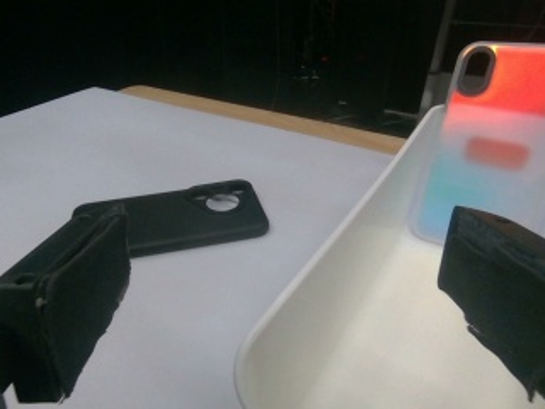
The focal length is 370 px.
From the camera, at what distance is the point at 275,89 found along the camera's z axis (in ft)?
5.214

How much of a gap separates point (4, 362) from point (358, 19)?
1.930 metres

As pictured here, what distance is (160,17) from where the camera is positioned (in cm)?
145.7

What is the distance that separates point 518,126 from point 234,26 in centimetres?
139.6

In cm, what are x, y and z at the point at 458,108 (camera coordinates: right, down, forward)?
(13.3, -6.9, 27.4)

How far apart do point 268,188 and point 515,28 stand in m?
1.547

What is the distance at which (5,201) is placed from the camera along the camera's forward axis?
34.3 centimetres

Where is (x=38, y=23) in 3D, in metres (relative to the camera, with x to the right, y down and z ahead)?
(-0.717, -0.556, 1.075)

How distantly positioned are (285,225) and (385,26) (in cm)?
154.2

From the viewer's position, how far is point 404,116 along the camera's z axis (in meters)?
2.070

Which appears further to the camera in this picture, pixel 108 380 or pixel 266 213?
pixel 266 213

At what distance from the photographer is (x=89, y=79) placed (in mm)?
1315

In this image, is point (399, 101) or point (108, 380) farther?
point (399, 101)

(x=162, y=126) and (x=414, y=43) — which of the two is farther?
(x=414, y=43)

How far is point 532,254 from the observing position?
7.3cm

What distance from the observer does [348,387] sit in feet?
0.652

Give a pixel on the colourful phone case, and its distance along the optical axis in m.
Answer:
[503, 135], 0.269 m

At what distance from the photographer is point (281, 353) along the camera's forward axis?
136 mm
